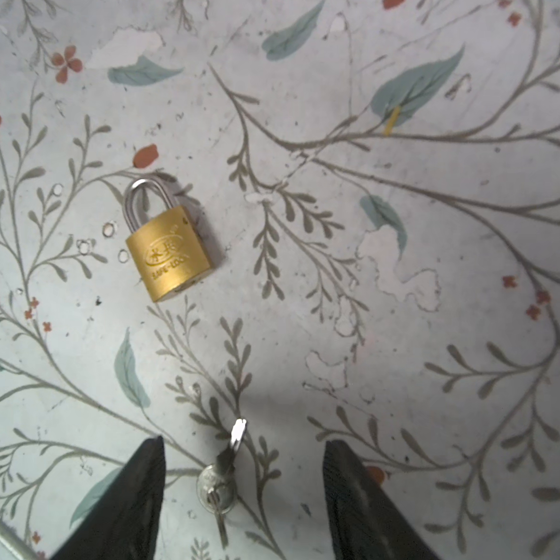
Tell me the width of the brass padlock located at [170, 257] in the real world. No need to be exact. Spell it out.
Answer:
Twenty-four millimetres
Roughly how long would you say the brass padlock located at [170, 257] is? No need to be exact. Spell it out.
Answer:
Forty-three millimetres
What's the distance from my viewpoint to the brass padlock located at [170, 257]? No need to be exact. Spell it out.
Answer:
One hundred eight millimetres
